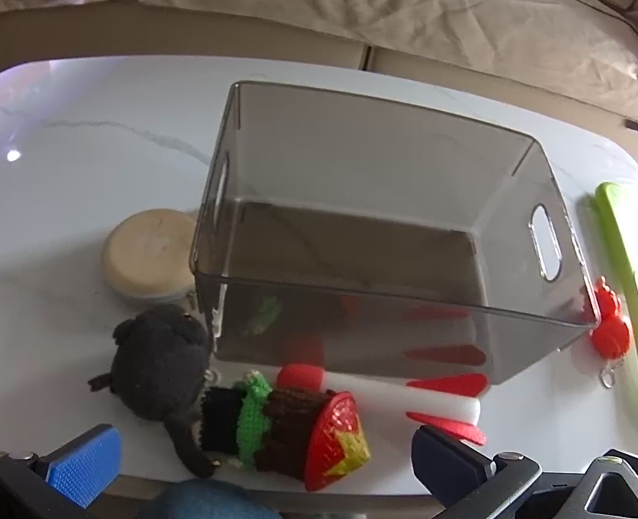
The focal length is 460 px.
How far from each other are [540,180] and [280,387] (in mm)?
296

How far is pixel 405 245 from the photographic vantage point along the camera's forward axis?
478mm

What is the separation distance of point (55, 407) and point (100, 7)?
956 millimetres

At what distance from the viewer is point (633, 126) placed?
108.2cm

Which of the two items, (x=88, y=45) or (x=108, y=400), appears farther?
(x=88, y=45)

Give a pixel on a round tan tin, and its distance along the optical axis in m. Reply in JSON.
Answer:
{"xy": [150, 253], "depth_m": 0.374}

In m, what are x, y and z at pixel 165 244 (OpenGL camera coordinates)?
(-0.131, 0.015, -0.380)

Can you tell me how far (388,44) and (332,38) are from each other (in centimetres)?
13.1

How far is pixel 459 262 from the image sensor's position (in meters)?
0.479

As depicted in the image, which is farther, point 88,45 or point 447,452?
point 88,45

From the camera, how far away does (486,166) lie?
1.426 feet

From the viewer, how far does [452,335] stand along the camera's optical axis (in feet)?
1.065

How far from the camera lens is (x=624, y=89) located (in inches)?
39.01

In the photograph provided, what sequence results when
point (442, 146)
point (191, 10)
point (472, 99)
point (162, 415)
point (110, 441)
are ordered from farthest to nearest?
point (191, 10) → point (472, 99) → point (442, 146) → point (162, 415) → point (110, 441)

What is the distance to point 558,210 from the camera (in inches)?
13.81

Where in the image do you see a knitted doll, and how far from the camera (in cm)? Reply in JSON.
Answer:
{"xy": [282, 424], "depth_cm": 29.9}

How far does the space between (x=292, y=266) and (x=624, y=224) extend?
48.0 cm

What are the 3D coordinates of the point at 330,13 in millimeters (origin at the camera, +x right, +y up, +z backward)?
(41, 561, -940)

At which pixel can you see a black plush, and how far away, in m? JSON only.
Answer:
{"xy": [156, 369], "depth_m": 0.299}

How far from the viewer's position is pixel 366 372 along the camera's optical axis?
14.89 inches
